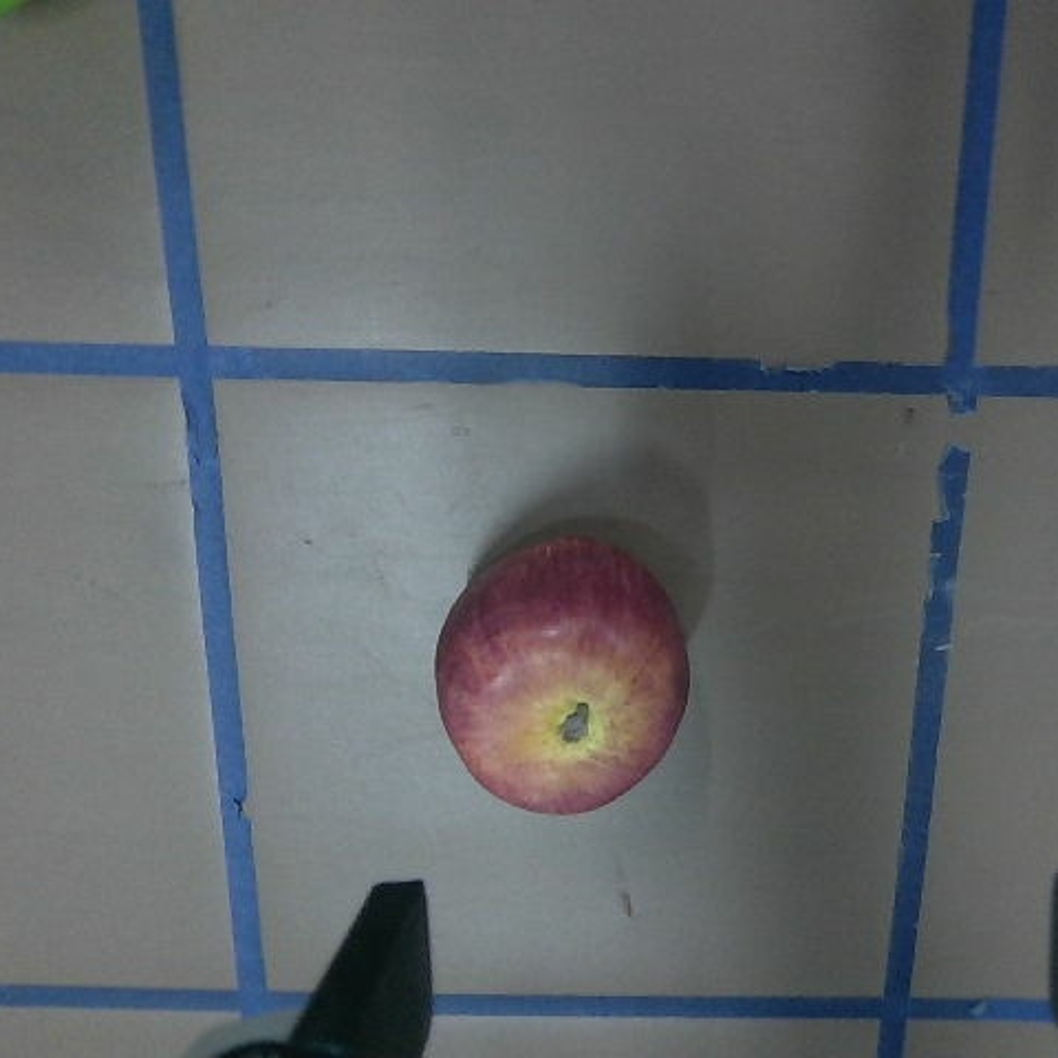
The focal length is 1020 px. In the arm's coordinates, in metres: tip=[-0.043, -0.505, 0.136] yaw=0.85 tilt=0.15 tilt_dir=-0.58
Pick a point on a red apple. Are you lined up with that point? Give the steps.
Red apple: pixel (563, 651)
Where the gripper would land: (682, 564)
Gap right in the picture ≈ -0.036 m
Gap up in the picture ≈ -0.005 m
Picture right, in the arm's axes = (cos(yaw), sin(yaw)) = (cos(0.85), sin(0.85)) = (0.660, 0.751)
Picture up, in the arm's axes = (-sin(yaw), cos(yaw)) = (-0.751, 0.660)
Move = gap right × picture right + gap up × picture up = -0.036 × (0.660, 0.751) + (-0.005) × (-0.751, 0.660) = (-0.020, -0.030) m
Goal = tip + move = (-0.043, -0.505) + (-0.020, -0.030) = (-0.063, -0.535) m
Distance to move = √((-0.020)² + (-0.030)²) = 0.036 m
Lined up (within 0.02 m)? 0.036 ≥ 0.02, so no
